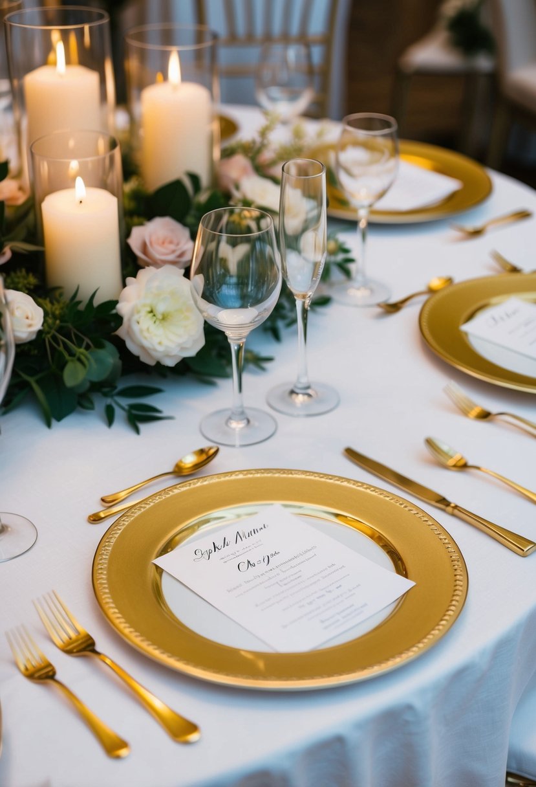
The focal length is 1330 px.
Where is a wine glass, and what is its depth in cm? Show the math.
Position in the image: (302, 276)
Edge pixels: (302, 158), (302, 413)
Apparent span = 413 − 158 = 255 px
Physical span ≈ 24.5 cm
Distance = focal length × physical span ÷ apparent span = 1330 × 24.5 ÷ 255 = 127.8 cm
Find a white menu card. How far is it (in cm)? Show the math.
Position in the image: (283, 580)
Edge pixels: (156, 558), (391, 601)
Apparent span = √((391 − 156)² + (601 − 558)²) = 239 px
Physical span ≈ 19.8 cm
Distance = focal length × physical span ÷ apparent span = 1330 × 19.8 ÷ 239 = 110.2 cm
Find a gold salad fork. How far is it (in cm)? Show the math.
Position in the image: (86, 646)
Edge pixels: (33, 602), (194, 740)
Apparent span = √((194 − 33)² + (740 − 602)²) = 212 px
Physical span ≈ 16.7 cm
Distance = focal length × physical span ÷ apparent span = 1330 × 16.7 ÷ 212 = 104.8 cm
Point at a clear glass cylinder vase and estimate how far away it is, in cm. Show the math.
Position in the image: (59, 72)
Edge pixels: (30, 180), (64, 6)
Apparent span = √((64 − 30)² + (180 − 6)²) = 177 px
Physical span ≈ 21.2 cm
Distance = focal length × physical span ÷ apparent span = 1330 × 21.2 ÷ 177 = 159.3 cm
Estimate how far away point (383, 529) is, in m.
1.15
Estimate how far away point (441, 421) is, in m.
1.34
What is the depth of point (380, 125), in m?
1.58
